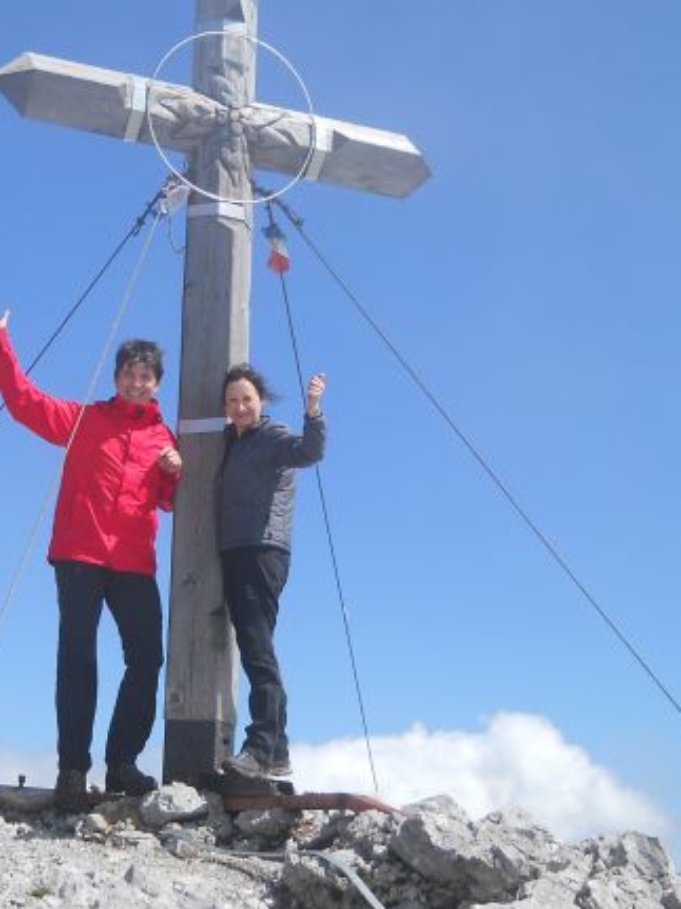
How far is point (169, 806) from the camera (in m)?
7.109
